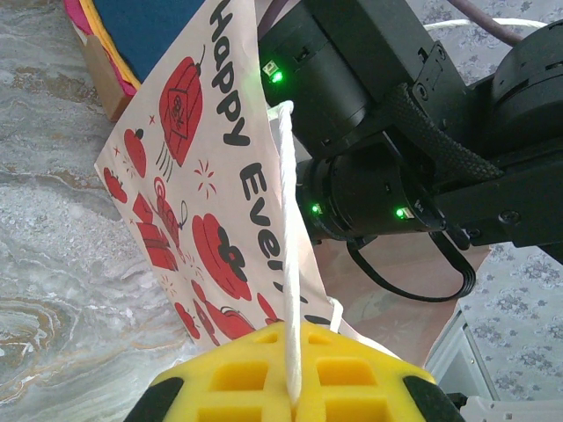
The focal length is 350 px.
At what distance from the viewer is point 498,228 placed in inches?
5.18

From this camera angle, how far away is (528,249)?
584 millimetres

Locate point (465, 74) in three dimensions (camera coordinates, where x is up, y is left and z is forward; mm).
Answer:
(227, -298, 566)

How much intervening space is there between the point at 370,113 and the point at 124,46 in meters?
0.288

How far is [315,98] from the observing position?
0.146m

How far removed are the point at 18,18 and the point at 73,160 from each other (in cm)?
14.5

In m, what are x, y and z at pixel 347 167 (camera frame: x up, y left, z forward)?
(0.023, -0.032, 0.181)

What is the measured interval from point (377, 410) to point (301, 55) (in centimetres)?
12.7

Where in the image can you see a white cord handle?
[288, 265]

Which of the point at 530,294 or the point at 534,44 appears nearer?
the point at 534,44

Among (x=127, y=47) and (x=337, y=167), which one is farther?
(x=127, y=47)

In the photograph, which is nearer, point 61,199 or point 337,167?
point 337,167

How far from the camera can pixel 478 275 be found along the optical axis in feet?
2.158

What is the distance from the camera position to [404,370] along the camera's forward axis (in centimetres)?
6.5

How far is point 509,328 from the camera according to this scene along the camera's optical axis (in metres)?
0.647

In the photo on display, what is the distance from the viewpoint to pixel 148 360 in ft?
1.060

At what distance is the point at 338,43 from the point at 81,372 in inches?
12.59

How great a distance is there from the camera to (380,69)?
0.444 ft
